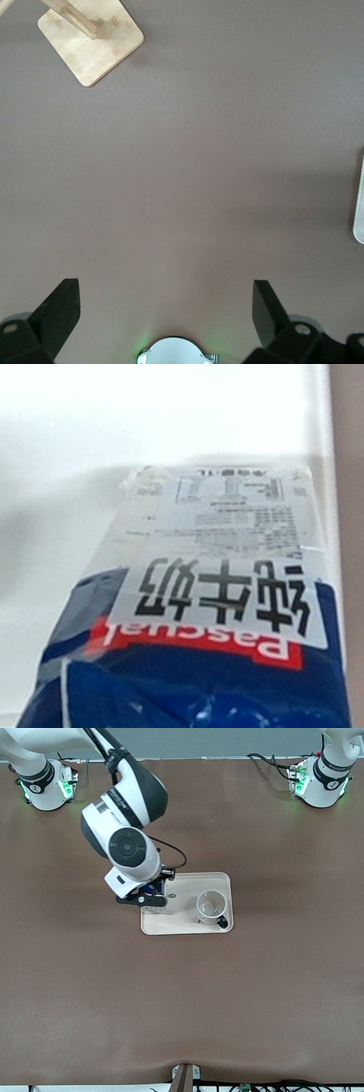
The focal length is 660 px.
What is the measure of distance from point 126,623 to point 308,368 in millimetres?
193

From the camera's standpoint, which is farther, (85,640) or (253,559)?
(253,559)

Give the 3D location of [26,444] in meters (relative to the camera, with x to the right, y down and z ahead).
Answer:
(-0.073, -0.047, 0.319)

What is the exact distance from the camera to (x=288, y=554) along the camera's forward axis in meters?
0.191

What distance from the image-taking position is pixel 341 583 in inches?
13.27

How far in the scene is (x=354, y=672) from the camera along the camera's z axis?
0.357 metres

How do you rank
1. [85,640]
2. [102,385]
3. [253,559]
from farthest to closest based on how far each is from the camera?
1. [102,385]
2. [253,559]
3. [85,640]

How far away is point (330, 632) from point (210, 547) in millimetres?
55

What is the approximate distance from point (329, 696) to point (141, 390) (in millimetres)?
212

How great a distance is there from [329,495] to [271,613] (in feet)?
0.574

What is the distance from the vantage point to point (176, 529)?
0.698 feet

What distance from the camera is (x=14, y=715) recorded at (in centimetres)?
37.1

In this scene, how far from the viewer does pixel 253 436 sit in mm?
310

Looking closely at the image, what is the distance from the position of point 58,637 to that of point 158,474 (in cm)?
15.6

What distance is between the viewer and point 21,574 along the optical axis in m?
0.342

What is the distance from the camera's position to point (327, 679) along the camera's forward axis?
0.131 meters

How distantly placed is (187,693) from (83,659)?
0.079 ft

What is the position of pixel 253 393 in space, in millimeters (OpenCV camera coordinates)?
(33, -69, 304)

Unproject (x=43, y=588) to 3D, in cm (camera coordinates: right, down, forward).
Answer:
(-7.1, 2.2, 34.4)

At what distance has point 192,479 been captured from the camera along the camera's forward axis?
27.6cm

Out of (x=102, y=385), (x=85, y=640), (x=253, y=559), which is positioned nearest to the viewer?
(x=85, y=640)
